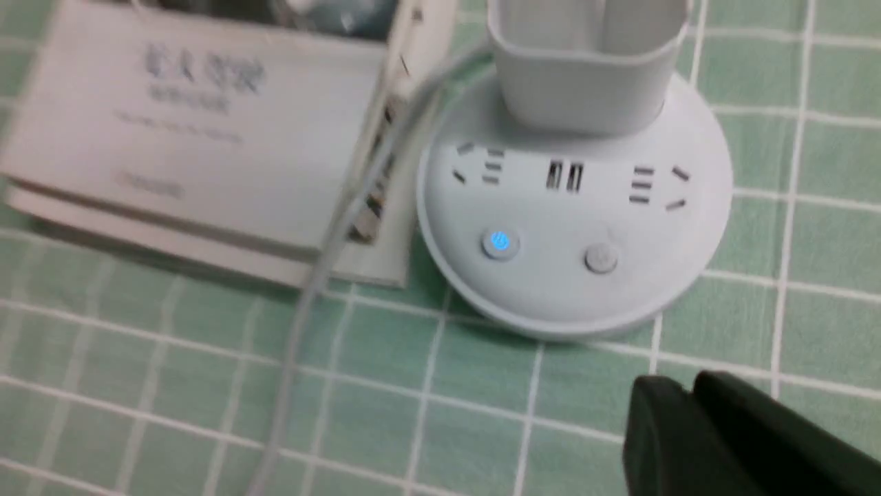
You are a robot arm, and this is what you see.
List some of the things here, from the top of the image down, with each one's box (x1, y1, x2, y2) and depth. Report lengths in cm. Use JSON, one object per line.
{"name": "white plastic container", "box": [488, 0, 693, 135], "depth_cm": 22.2}
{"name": "white book", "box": [0, 0, 456, 286], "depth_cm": 29.6}
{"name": "round white device", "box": [417, 72, 733, 340], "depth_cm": 26.3}

